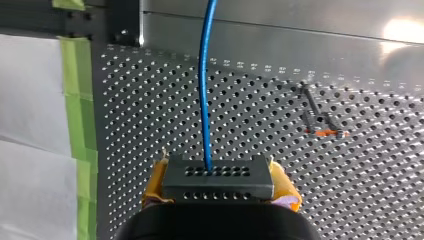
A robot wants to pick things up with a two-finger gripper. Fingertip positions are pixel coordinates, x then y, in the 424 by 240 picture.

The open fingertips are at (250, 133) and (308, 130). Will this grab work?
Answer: No

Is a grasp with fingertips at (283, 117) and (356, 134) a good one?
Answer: Yes

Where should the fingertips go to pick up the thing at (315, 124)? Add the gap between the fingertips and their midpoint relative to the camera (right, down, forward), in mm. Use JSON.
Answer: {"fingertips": [[316, 147], [326, 101]], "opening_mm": 50, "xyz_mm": [111, -3, 308]}

